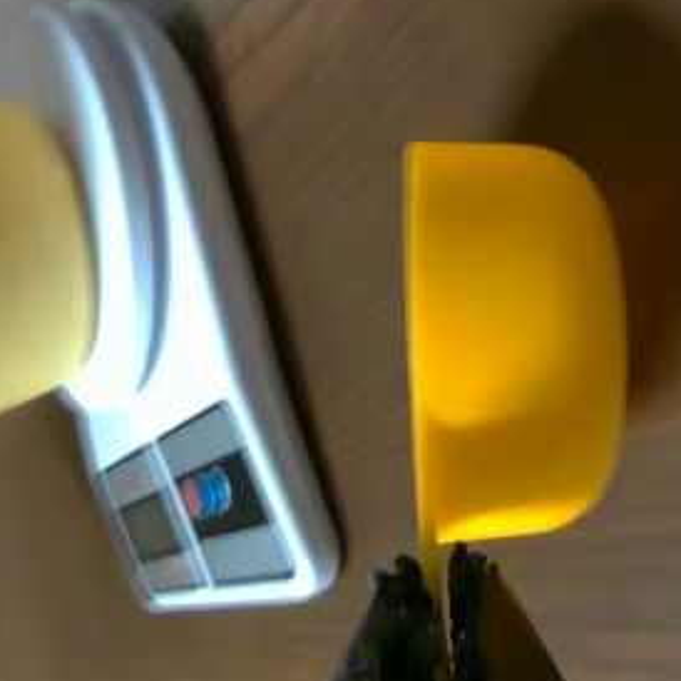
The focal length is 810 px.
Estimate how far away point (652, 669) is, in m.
0.152
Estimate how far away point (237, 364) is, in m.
0.228
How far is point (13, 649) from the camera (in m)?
0.671
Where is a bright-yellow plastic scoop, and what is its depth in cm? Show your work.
Pixel: (513, 264)
Opposite edges: (510, 144), (523, 532)
Span in pixels = √((523 - 510)² + (532 - 144)²) = 388 px
True span ≈ 5.5 cm
Distance from the camera = focal length · true span / span in pixels = 810 · 5.5 / 388 = 11.5 cm
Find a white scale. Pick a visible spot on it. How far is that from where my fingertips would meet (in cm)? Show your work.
Where the fingertips would meet: pixel (418, 642), depth ≈ 9.5 cm
White scale: pixel (197, 461), depth ≈ 25.7 cm
Forward = object depth - fingertip depth = 25.7 - 9.5 = 16.2 cm
Right of the fingertips ≈ -7.1 cm
Down from the fingertips ≈ 0.2 cm
Distance = √(forward² + right² + down²) = √(16.2² + (-7.1)² + 0.2²) = 17.7 cm
